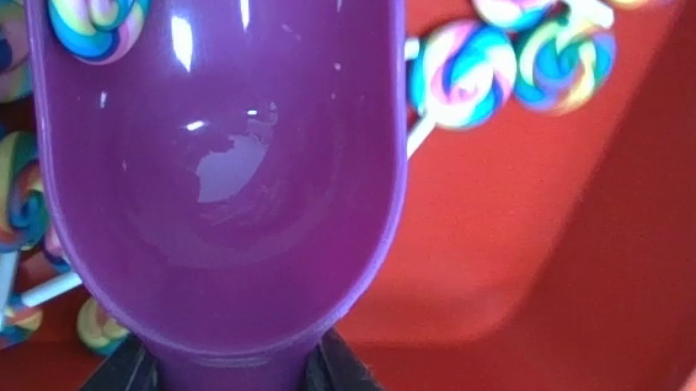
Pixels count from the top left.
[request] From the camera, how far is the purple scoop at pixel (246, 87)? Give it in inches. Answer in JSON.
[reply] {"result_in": 4}
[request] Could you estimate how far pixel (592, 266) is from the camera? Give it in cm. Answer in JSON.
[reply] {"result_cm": 22}
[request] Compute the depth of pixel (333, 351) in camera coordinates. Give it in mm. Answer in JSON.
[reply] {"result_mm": 124}
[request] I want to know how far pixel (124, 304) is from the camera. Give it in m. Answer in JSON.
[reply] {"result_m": 0.10}
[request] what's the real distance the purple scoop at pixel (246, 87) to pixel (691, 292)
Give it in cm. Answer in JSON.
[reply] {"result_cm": 14}
